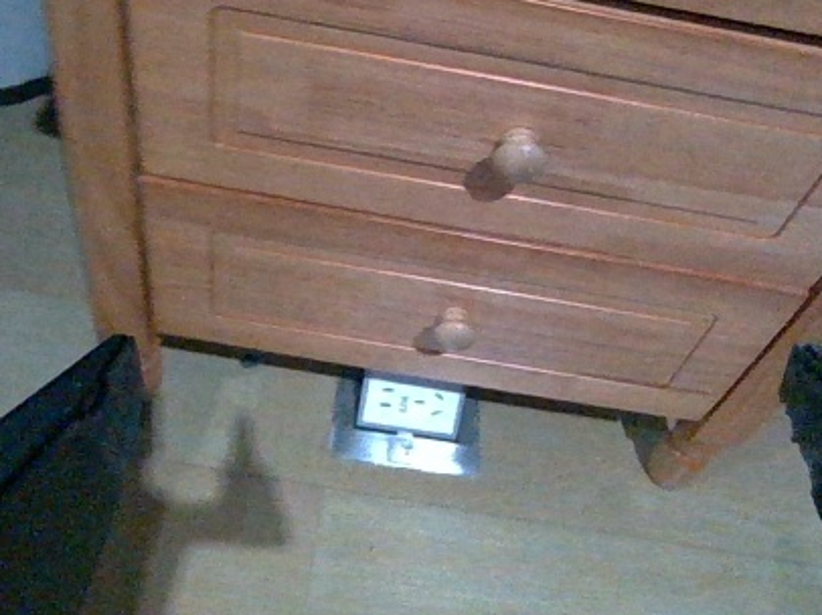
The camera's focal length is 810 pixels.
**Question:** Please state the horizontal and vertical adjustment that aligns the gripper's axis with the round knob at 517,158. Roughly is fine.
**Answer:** right: 5 cm and down: 9 cm

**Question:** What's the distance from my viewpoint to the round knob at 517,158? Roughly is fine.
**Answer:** 36 cm

